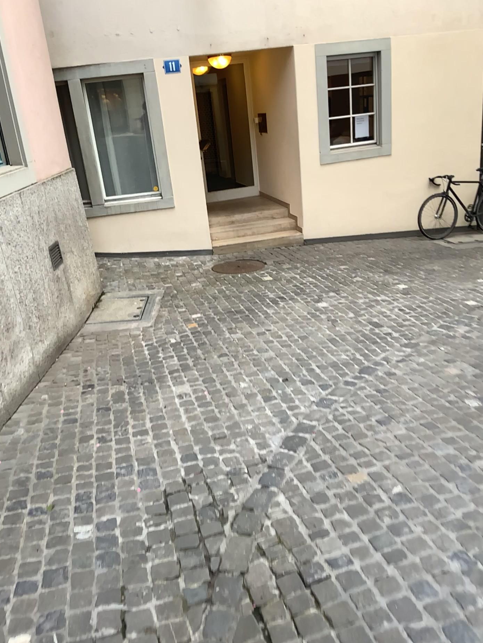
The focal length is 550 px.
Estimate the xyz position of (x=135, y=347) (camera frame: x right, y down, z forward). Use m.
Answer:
(-0.87, 0.21, 4.55)

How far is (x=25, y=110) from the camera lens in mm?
4851

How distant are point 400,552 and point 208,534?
2.57 feet

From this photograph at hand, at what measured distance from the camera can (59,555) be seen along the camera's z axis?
227 centimetres

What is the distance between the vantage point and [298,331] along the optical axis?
183 inches

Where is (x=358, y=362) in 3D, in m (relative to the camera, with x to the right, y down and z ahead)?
(0.85, 0.30, 4.00)

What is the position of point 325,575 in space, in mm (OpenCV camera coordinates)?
(306, 933, 2044)

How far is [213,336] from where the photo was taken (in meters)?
4.61

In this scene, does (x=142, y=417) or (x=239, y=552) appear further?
(x=142, y=417)

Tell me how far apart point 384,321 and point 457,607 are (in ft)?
10.5

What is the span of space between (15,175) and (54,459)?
255 centimetres

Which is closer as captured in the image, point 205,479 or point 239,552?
point 239,552

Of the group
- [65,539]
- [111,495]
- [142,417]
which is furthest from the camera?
[142,417]

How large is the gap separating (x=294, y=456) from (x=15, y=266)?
2436mm

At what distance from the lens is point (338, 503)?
96.6 inches

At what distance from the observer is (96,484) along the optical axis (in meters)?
2.74

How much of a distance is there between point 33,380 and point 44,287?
90cm

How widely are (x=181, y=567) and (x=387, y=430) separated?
139cm

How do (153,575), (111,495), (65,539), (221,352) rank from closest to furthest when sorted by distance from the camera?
1. (153,575)
2. (65,539)
3. (111,495)
4. (221,352)

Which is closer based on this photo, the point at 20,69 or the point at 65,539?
the point at 65,539

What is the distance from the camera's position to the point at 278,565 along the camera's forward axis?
6.98 feet

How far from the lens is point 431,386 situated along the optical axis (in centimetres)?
355

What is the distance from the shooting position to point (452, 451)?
109 inches
